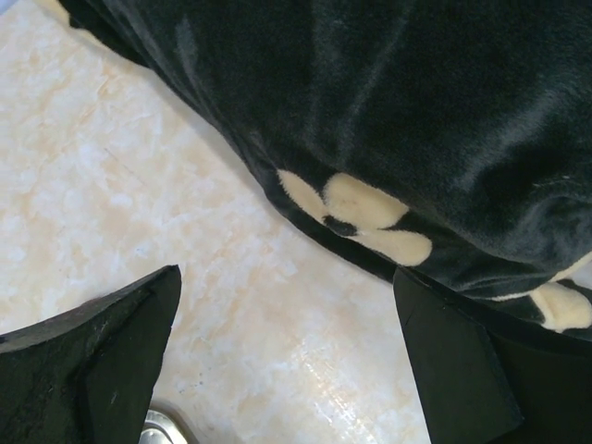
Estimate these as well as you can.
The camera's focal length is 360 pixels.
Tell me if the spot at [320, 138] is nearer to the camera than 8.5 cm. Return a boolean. false
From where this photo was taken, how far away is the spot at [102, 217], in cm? 36.9 cm
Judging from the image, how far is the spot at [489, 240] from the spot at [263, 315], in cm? 22.9 cm
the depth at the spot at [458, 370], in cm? 9.5 cm
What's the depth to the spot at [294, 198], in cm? 22.6 cm
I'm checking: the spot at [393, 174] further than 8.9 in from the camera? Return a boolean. false
